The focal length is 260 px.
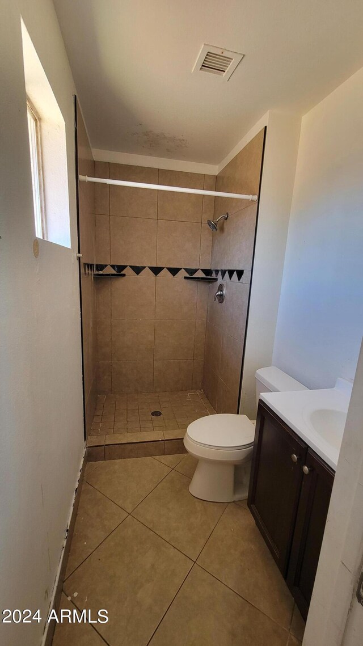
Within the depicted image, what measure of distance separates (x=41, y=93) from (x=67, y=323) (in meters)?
0.95

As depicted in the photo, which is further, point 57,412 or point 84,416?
point 84,416

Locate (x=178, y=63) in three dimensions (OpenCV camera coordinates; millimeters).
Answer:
(-15, -1284, 1272)

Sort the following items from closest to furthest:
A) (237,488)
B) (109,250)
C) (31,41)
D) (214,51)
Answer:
(31,41)
(214,51)
(237,488)
(109,250)

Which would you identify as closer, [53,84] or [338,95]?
[53,84]

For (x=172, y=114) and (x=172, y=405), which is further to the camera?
(x=172, y=405)

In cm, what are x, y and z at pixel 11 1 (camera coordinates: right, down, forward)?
(-43, -82, 65)

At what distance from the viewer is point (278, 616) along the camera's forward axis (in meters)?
1.06

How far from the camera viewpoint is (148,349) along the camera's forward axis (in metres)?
2.68

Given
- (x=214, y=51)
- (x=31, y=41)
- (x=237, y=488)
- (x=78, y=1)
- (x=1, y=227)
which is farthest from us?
(x=237, y=488)

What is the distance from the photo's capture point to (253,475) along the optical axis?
1.37m

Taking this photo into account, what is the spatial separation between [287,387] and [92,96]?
2.08 metres

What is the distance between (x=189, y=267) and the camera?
2.60 m

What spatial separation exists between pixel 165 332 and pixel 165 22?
210 cm

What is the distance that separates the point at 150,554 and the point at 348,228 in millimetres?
1888

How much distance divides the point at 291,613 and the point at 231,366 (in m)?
1.33

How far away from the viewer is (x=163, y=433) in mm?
2051

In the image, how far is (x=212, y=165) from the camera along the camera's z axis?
8.12 ft

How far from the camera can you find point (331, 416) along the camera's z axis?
3.75 ft

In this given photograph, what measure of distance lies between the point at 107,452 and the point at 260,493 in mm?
1115

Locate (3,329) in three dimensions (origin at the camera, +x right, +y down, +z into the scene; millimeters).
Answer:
(-431, 17, 623)

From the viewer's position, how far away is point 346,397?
4.00 feet

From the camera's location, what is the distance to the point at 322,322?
4.63 feet
